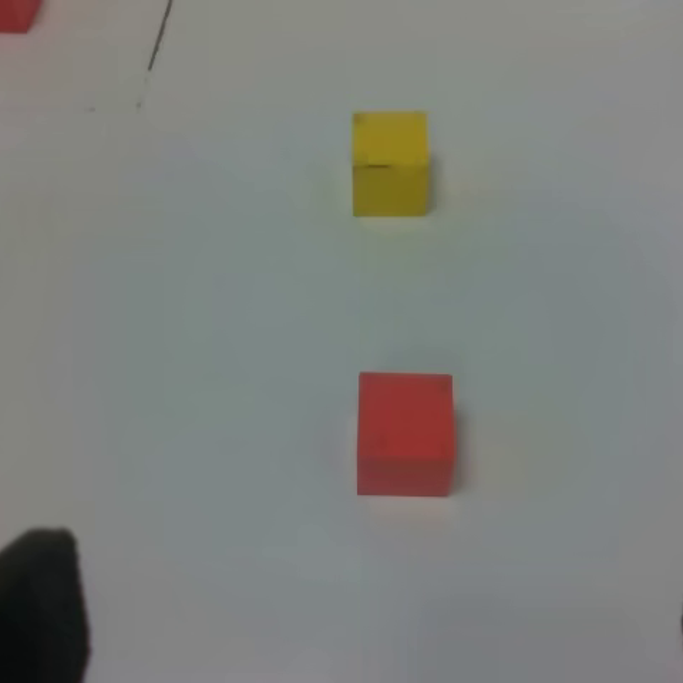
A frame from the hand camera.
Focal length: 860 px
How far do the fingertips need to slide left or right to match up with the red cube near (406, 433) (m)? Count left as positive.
-0.028
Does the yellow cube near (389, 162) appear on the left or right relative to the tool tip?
right
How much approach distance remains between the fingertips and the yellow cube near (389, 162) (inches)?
13.8
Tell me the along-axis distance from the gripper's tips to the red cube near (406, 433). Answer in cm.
21.5
